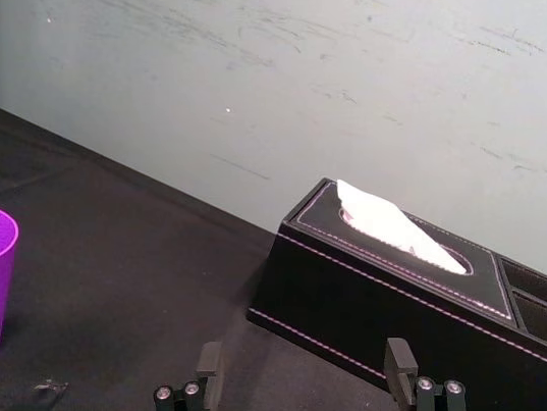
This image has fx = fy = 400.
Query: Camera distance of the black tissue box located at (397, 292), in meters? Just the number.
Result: 0.268
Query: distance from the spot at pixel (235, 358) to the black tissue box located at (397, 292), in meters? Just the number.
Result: 0.124
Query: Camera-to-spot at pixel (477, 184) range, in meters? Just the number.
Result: 0.599
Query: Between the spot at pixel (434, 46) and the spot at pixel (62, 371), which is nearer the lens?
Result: spot at pixel (62, 371)
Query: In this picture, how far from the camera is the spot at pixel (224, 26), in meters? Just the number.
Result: 0.663
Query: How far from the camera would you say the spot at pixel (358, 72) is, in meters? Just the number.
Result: 0.612
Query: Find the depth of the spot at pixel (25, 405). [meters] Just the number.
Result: 0.211
